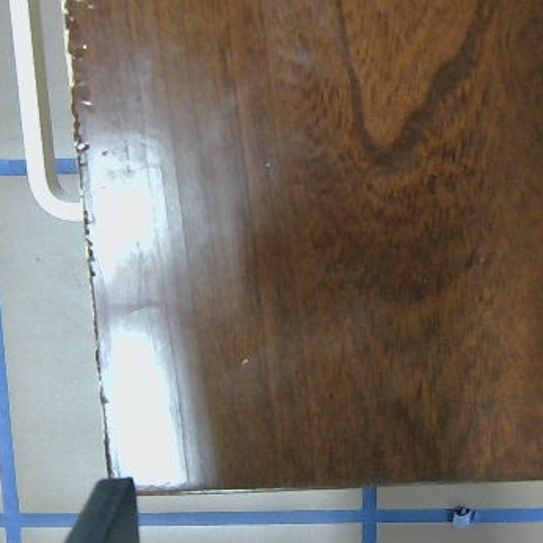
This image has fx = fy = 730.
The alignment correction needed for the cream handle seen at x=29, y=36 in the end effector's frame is 12 cm to the left and 12 cm up.
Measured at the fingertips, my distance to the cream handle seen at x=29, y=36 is 21 cm.
